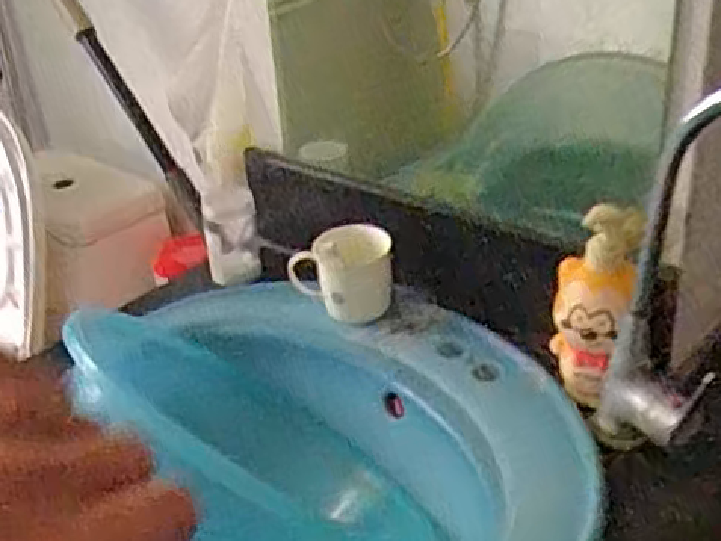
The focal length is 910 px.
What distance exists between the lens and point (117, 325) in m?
0.942

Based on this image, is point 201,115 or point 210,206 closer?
point 210,206

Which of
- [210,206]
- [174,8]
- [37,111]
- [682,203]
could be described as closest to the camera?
[682,203]

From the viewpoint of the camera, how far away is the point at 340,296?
91.7cm

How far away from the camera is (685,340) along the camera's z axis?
0.930 metres

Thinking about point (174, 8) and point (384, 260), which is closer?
point (384, 260)

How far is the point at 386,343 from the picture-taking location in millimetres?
914

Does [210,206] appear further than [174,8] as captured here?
No

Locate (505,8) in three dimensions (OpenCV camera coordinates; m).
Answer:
(0.419, -0.756, 2.635)

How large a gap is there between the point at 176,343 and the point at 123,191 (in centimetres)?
57.9

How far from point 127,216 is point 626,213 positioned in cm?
93.1

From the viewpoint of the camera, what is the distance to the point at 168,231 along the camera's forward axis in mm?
1471

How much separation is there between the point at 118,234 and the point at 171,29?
390 millimetres

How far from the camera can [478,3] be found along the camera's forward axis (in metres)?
2.598

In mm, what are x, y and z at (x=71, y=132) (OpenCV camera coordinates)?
(-450, -216, 1430)

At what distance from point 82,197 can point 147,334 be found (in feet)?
2.049

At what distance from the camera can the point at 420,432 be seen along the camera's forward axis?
2.853 ft

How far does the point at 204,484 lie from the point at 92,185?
70.9cm

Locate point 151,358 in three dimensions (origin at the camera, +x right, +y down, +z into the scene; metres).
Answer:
(-0.213, 0.090, 0.935)

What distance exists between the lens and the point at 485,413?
84.1 centimetres

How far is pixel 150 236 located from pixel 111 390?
23.12 inches

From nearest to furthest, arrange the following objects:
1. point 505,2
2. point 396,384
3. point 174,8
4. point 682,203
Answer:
point 682,203 < point 396,384 < point 174,8 < point 505,2

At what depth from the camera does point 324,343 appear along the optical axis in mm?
922
